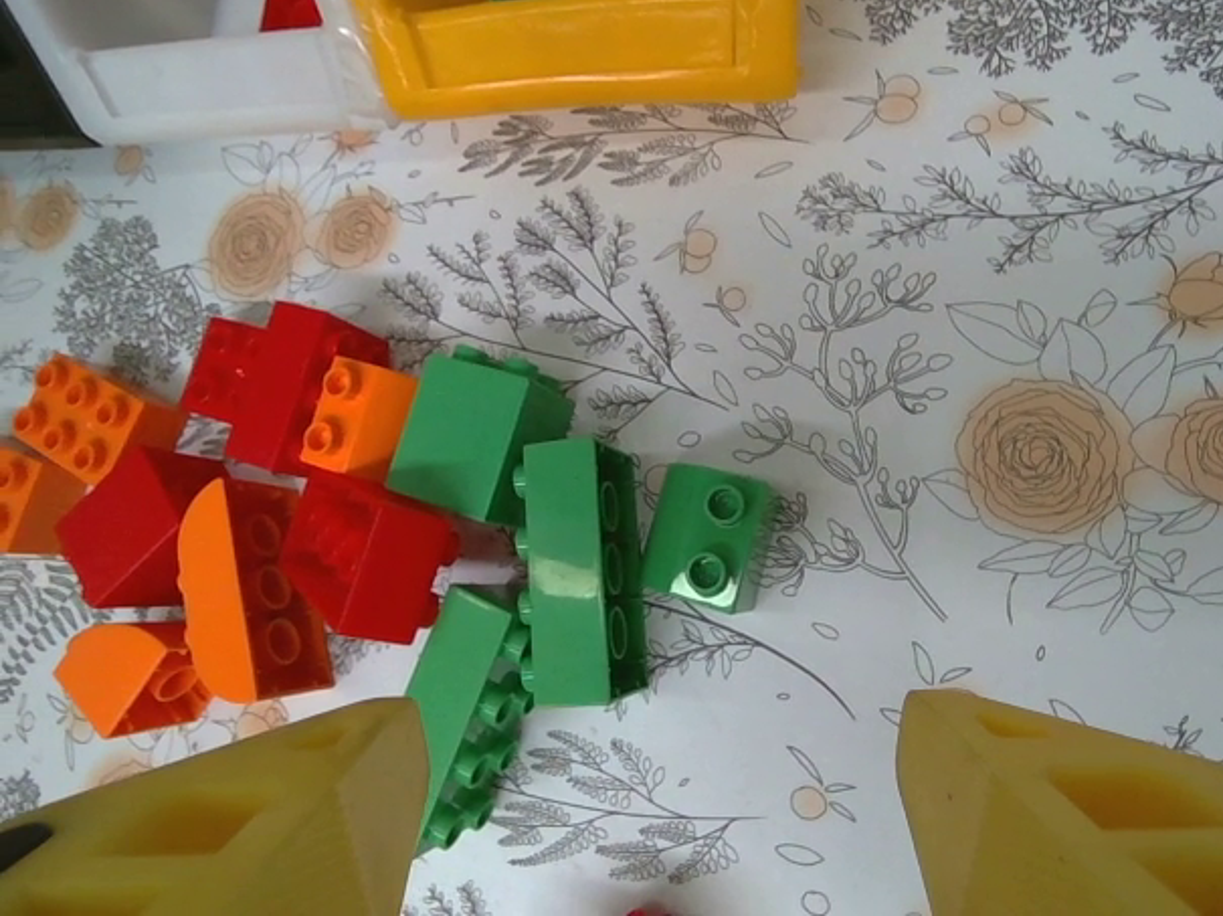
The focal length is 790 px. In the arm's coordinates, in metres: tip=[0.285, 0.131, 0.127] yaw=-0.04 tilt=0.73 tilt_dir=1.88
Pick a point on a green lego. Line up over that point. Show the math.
Green lego: pixel (708, 540)
Spot straight below the gripper: (789, 669)
Error right in the image ≈ -0.013 m
Error up in the image ≈ 0.031 m
Image right, in the arm's axes = (cos(yaw), sin(yaw)) = (cos(-0.04), sin(-0.04)) = (0.999, -0.040)
Image up, in the arm's axes = (-sin(yaw), cos(yaw)) = (0.040, 0.999)
Move = error right × image right + error up × image up = -0.013 × (0.999, -0.040) + 0.031 × (0.040, 0.999) = (-0.012, 0.031) m
New position = tip + move = (0.285, 0.131) + (-0.012, 0.031) = (0.273, 0.162) m
Length of the move = √((-0.012)² + 0.031²) = 0.033 m
Lined up to begin with (within 0.02 m)? 0.033 ≥ 0.02, so no
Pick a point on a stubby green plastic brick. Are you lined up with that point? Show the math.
Stubby green plastic brick: pixel (581, 603)
Spot straight below the gripper: (789, 669)
Error right in the image ≈ -0.044 m
Error up in the image ≈ 0.017 m
Image right, in the arm's axes = (cos(yaw), sin(yaw)) = (cos(-0.04), sin(-0.04)) = (0.999, -0.040)
Image up, in the arm's axes = (-sin(yaw), cos(yaw)) = (0.040, 0.999)
Move = error right × image right + error up × image up = -0.044 × (0.999, -0.040) + 0.017 × (0.040, 0.999) = (-0.043, 0.019) m
New position = tip + move = (0.285, 0.131) + (-0.043, 0.019) = (0.242, 0.150) m
Length of the move = √((-0.043)² + 0.019²) = 0.047 m
Lined up (within 0.02 m)? 0.047 ≥ 0.02, so no
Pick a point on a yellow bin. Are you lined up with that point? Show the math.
Yellow bin: pixel (694, 27)
Spot straight below the gripper: (789, 669)
Error right in the image ≈ -0.008 m
Error up in the image ≈ 0.159 m
Image right, in the arm's axes = (cos(yaw), sin(yaw)) = (cos(-0.04), sin(-0.04)) = (0.999, -0.040)
Image up, in the arm's axes = (-sin(yaw), cos(yaw)) = (0.040, 0.999)
Move = error right × image right + error up × image up = -0.008 × (0.999, -0.040) + 0.159 × (0.040, 0.999) = (-0.002, 0.159) m
New position = tip + move = (0.285, 0.131) + (-0.002, 0.159) = (0.283, 0.290) m
Length of the move = √((-0.002)² + 0.159²) = 0.159 m
Lined up (within 0.02 m)? 0.159 ≥ 0.02, so no
